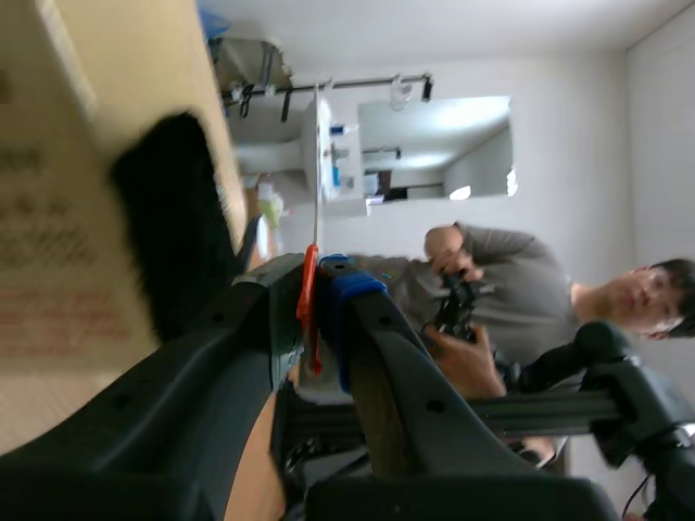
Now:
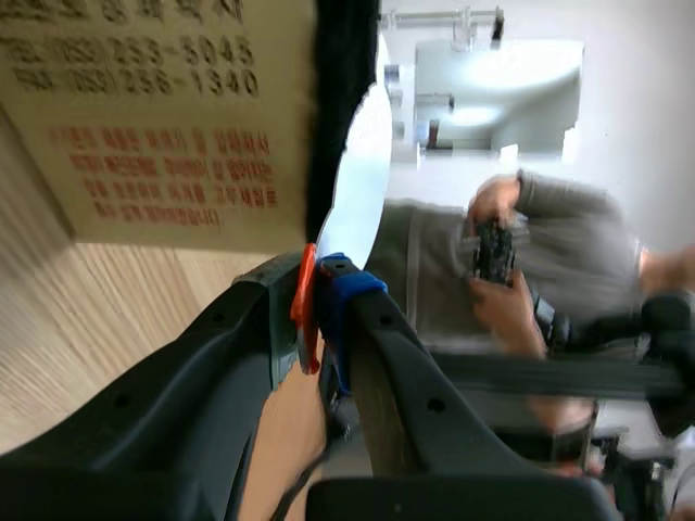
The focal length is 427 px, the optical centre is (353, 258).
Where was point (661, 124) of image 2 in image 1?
[588, 163]
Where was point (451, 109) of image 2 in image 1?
[398, 157]
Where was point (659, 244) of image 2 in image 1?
[603, 272]
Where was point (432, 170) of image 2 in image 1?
[387, 219]
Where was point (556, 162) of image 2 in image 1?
[500, 203]
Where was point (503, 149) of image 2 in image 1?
[452, 194]
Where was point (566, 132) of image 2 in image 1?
[508, 175]
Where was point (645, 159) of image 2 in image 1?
[579, 195]
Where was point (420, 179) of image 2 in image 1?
[374, 231]
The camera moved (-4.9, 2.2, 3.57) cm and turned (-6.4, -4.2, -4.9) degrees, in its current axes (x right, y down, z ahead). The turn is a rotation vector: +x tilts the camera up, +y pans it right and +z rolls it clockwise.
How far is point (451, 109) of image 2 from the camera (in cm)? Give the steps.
In image 1: (398, 157)
Lens distortion: small
Corrected for the turn = (398, 157) rotated by (6.4, 4.2, 4.9) degrees = (443, 109)
Shift in x = 443 - 451 = -8 px, too small to triangulate
Depth by eye ~ 239.2 cm
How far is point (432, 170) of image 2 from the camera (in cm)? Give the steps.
In image 1: (387, 219)
Lens distortion: small
Corrected for the turn = (387, 219) rotated by (6.4, 4.2, 4.9) degrees = (425, 174)
Shift in x = 425 - 432 = -7 px, too small to triangulate
Depth by eye ~ 236.7 cm
